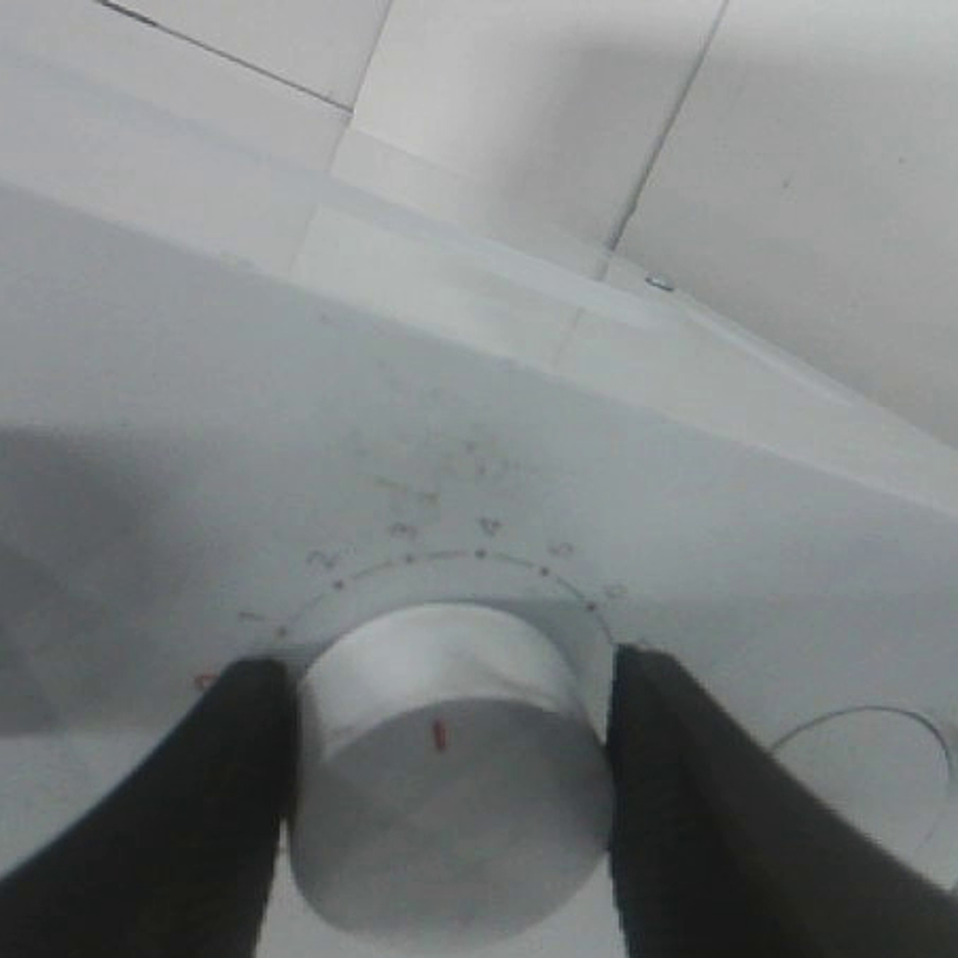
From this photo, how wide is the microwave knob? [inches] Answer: Roughly 1.3 in.
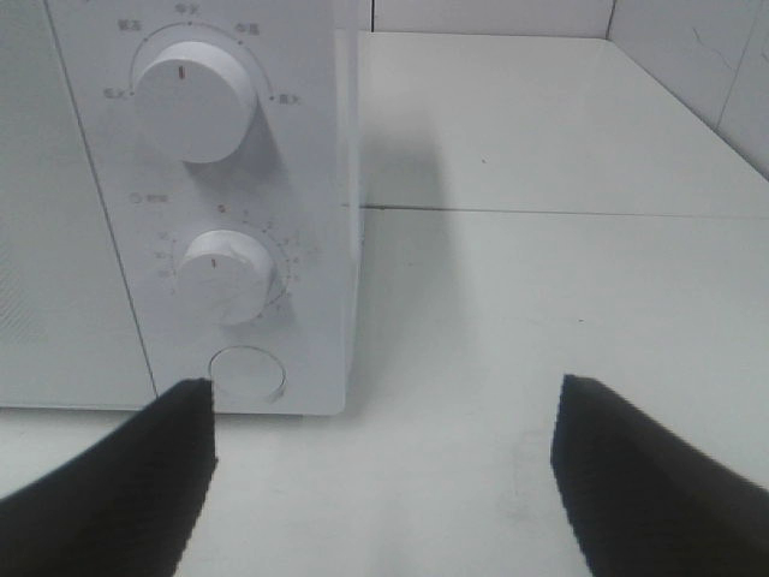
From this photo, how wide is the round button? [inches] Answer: Roughly 1.4 in.
